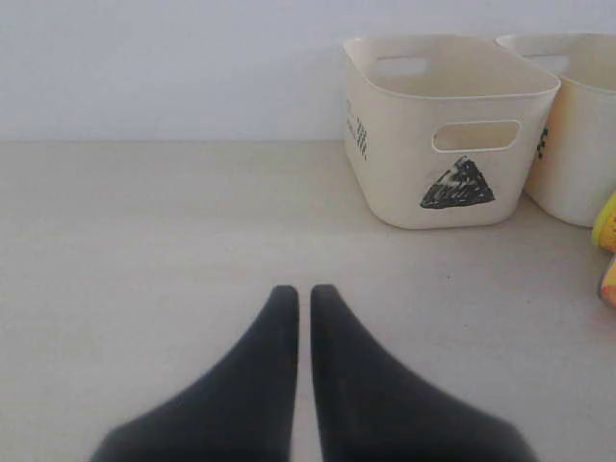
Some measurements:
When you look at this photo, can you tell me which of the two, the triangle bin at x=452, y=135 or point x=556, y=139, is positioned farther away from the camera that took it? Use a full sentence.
Between point x=556, y=139 and the triangle bin at x=452, y=135, the one that lies farther from the camera is the triangle bin at x=452, y=135.
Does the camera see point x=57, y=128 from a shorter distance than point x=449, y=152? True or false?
false
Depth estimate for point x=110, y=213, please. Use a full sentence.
The depth of point x=110, y=213 is 0.513 meters.
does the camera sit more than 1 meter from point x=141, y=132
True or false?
false
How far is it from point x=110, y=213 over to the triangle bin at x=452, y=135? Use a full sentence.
The vector from point x=110, y=213 to the triangle bin at x=452, y=135 has a length of 0.439 meters.
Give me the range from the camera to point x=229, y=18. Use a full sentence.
The range from the camera to point x=229, y=18 is 0.596 meters.
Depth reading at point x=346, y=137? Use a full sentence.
The image puts point x=346, y=137 at a depth of 0.599 meters.
